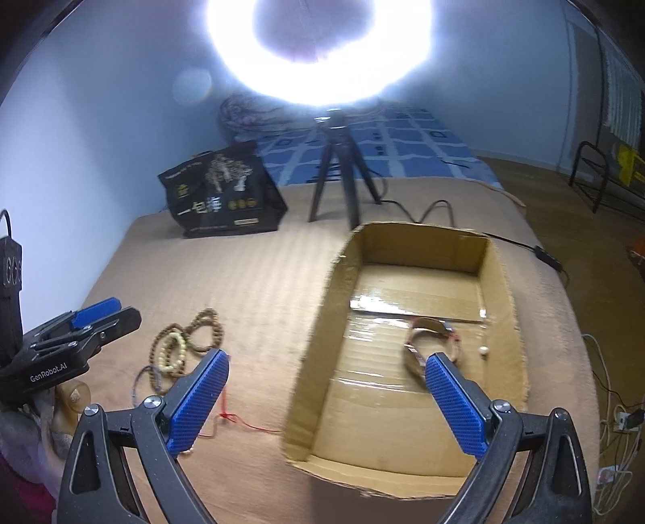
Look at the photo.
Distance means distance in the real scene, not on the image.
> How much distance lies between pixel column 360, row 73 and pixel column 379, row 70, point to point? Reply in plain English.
I'd say 0.9 inches.
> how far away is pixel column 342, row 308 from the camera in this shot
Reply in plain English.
10.2 inches or so.
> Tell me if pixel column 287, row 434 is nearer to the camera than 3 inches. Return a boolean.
False
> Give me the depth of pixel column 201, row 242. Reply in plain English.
I'd estimate 17.8 inches.
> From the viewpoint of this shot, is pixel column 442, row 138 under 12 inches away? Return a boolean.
False
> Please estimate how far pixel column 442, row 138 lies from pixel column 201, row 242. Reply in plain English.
Close to 32.7 inches.
